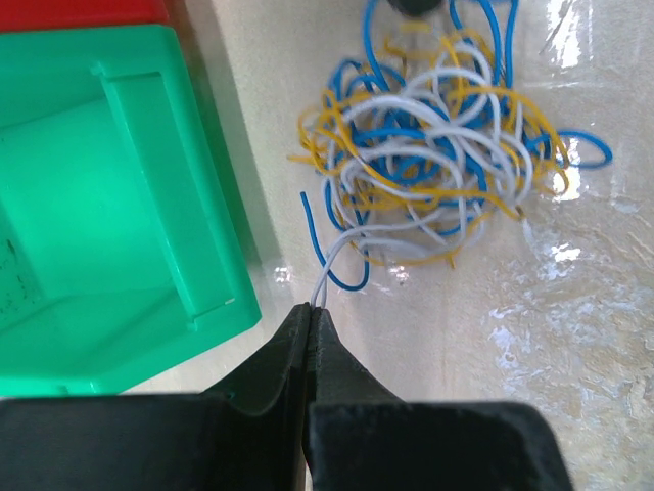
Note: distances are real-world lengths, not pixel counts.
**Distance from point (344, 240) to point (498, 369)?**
9.1 cm

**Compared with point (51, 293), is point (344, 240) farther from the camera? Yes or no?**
no

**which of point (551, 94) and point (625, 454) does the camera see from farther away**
point (625, 454)

